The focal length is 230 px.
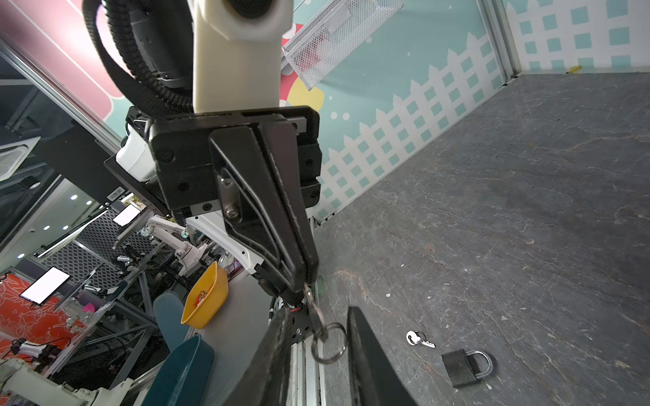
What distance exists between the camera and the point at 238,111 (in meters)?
0.135

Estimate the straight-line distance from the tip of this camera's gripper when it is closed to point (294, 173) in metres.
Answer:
0.064

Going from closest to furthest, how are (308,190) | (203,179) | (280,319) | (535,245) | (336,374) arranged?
(280,319)
(203,179)
(308,190)
(535,245)
(336,374)

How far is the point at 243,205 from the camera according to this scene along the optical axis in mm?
131

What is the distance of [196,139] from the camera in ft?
0.377

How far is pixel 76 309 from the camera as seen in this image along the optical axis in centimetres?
240.8

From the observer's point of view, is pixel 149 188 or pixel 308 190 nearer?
pixel 308 190

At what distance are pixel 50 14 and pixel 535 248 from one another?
1.089 metres

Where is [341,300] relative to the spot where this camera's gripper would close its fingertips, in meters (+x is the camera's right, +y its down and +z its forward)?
(0.046, 0.156, 0.377)

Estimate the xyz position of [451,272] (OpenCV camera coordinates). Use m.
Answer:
(0.212, 0.118, 0.365)

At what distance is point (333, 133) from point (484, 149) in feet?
1.280

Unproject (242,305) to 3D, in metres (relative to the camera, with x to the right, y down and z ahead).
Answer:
(-0.238, 0.322, 0.703)

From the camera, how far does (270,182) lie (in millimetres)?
103

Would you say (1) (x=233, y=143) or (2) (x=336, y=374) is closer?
(1) (x=233, y=143)

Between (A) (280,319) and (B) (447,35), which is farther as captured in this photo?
(B) (447,35)

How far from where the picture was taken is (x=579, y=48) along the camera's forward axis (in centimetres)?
48.9

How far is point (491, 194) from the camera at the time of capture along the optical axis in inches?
16.26

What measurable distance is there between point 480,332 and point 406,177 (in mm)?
392

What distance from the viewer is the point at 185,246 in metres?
1.312

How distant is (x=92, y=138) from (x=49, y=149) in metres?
0.101

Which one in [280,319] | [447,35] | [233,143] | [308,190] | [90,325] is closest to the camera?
[280,319]

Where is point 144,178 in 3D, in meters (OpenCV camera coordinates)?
(-0.274, -0.024, 0.357)

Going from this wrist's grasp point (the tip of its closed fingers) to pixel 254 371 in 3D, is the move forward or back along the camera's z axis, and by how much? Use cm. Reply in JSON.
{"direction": "back", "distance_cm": 3.1}

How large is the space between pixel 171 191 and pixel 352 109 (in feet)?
2.077

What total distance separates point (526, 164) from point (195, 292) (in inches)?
41.52

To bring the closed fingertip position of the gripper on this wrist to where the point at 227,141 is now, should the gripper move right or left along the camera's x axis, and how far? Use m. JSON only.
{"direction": "left", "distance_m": 0.044}

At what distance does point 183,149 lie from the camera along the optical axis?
0.115 meters
